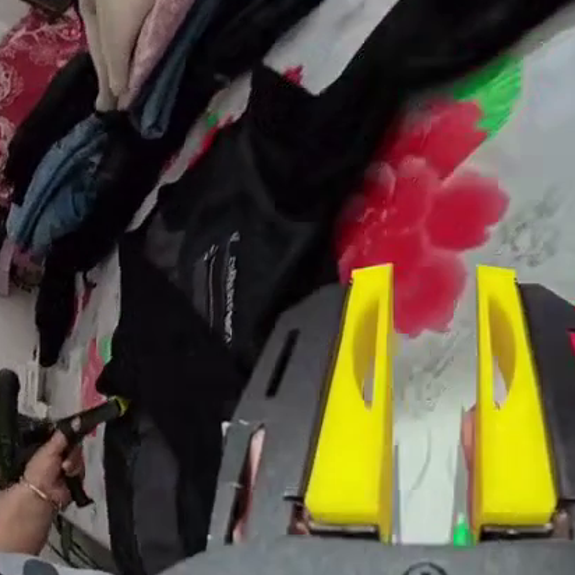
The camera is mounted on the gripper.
which nearer the spot at pixel (x=190, y=300) or the spot at pixel (x=235, y=297): the spot at pixel (x=235, y=297)
nearer of the spot at pixel (x=402, y=423) and the spot at pixel (x=169, y=500): the spot at pixel (x=402, y=423)
camera-to-spot at pixel (x=405, y=297) distance: 30.2 cm
camera-to-spot at pixel (x=476, y=190) distance: 27.0 cm
the spot at pixel (x=444, y=263) camera depth: 28.0 cm
